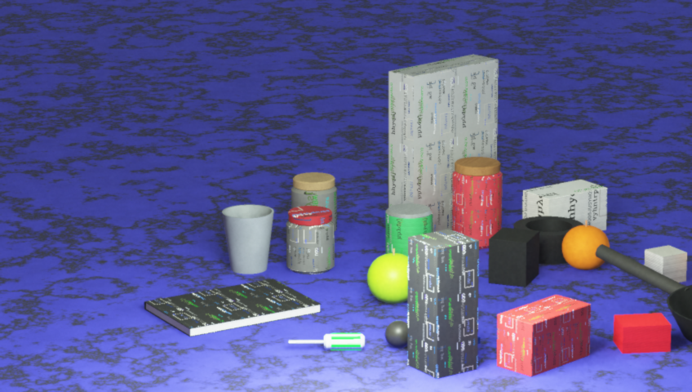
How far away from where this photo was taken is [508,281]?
11.425 ft

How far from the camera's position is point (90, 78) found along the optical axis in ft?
16.294

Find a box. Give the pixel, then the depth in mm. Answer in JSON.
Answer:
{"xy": [543, 335], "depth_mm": 3082}

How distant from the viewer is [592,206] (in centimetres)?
375.3

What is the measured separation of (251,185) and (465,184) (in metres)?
0.560

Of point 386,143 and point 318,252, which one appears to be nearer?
point 318,252

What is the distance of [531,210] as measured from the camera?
373.8 centimetres

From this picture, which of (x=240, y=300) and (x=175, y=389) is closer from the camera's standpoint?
(x=175, y=389)

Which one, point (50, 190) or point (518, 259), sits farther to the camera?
point (50, 190)

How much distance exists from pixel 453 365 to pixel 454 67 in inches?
29.15

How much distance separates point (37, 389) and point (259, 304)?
1.439ft

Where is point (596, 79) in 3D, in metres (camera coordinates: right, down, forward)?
(0.551, -0.256, 4.937)

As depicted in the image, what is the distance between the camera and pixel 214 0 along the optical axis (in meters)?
5.904

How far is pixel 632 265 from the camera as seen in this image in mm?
3384

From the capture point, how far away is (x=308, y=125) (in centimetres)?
452.8

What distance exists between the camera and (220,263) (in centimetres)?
360.5

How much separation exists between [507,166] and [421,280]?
1.165 meters

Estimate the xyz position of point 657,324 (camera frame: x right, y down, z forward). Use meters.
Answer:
(0.441, 0.182, 3.172)
